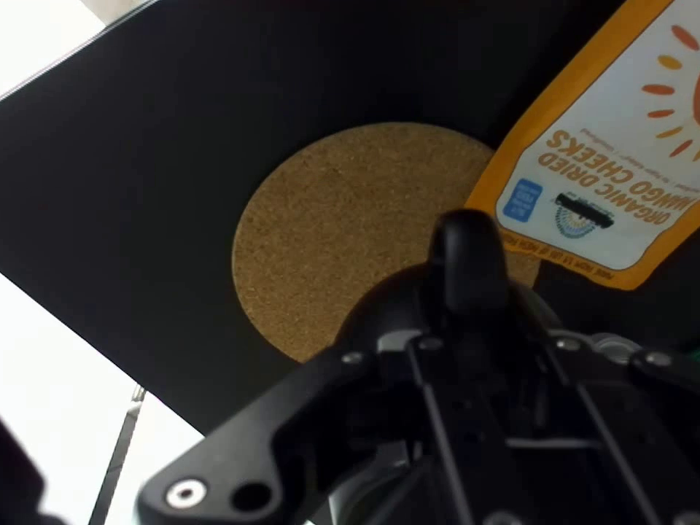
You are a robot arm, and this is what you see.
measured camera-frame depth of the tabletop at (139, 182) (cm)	27.3
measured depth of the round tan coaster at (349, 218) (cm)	28.3
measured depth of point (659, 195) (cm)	27.6
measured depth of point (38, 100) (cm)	24.8
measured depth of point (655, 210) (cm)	28.5
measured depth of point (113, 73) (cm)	24.2
